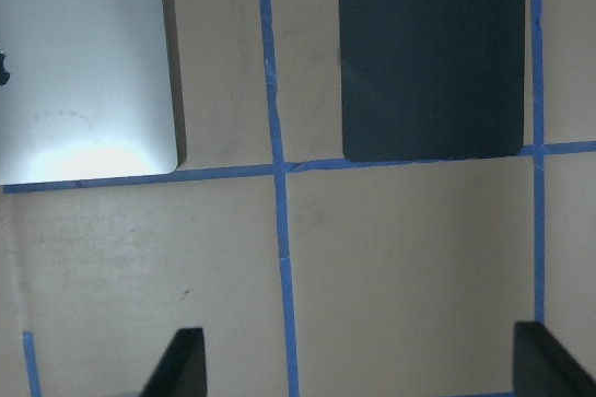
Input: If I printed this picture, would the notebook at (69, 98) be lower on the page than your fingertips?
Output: No.
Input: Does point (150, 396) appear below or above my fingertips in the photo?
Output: In the photo, point (150, 396) is below the fingertips.
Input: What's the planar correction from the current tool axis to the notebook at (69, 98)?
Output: You'd move 23.0 centimeters left and 7.3 centimeters up.
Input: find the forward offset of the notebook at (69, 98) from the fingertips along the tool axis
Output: Estimated 29.2 centimeters.
